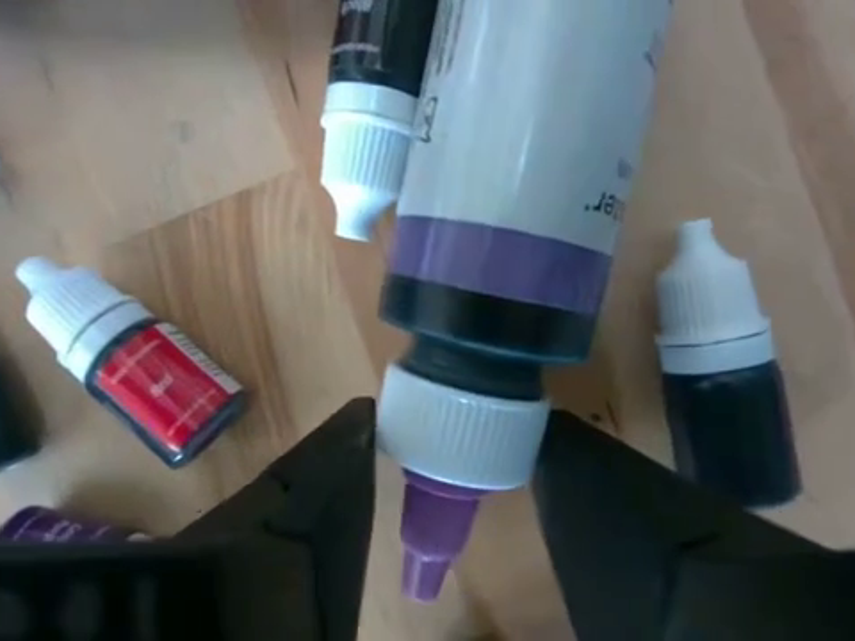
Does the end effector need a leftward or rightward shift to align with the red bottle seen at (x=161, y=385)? left
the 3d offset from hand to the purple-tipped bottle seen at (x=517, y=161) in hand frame 0.5 cm right, then 5.0 cm up, then 1.4 cm back
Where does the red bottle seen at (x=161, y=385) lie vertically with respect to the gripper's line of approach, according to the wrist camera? 0.9 cm up
